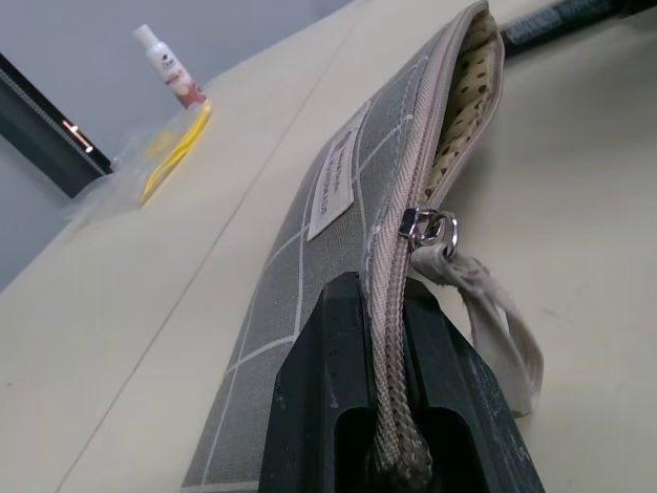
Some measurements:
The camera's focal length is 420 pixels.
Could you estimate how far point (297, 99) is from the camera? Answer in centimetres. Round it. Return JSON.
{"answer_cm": 45}
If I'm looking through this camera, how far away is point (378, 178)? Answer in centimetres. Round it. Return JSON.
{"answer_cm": 12}
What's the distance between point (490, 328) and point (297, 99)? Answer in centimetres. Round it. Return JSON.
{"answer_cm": 41}
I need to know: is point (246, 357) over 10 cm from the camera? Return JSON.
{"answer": true}
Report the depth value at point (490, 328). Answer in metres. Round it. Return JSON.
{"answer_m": 0.09}
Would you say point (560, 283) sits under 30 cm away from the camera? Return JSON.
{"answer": true}
